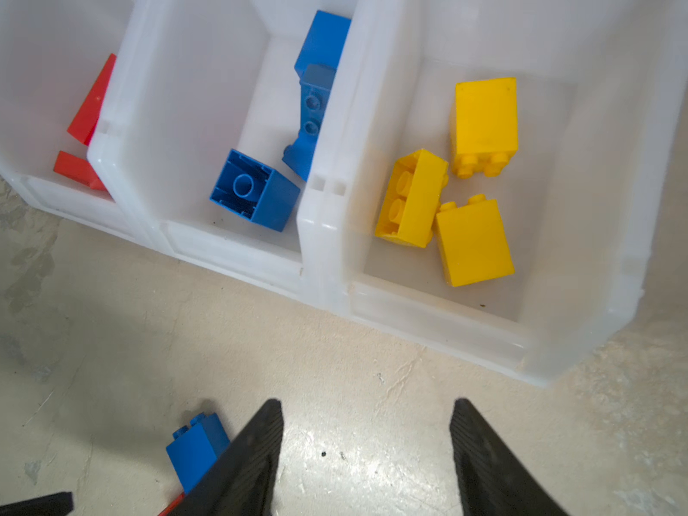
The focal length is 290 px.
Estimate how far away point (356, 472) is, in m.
0.19
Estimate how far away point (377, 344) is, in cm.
19.6
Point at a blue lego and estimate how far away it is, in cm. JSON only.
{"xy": [201, 443], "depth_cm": 19.7}
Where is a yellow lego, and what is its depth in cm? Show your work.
Pixel: (485, 108)
Edge pixels: (450, 129), (518, 126)
Apparent size = sqrt((518 - 450)**2 + (129 - 126)**2) = 68 px
Real size ~ 3.6 cm
Depth = focal length * real size / apparent size = 290 * 3.6 / 68 = 15.4 cm
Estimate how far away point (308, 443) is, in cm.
19.8
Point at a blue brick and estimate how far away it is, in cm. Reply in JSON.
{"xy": [324, 41], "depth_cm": 18.5}
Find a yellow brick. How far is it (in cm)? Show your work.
Pixel: (419, 178)
Edge pixels: (400, 243), (427, 150)
Apparent size = sqrt((427 - 400)**2 + (243 - 150)**2) = 97 px
Real size ~ 5.1 cm
Depth = focal length * real size / apparent size = 290 * 5.1 / 97 = 15.2 cm
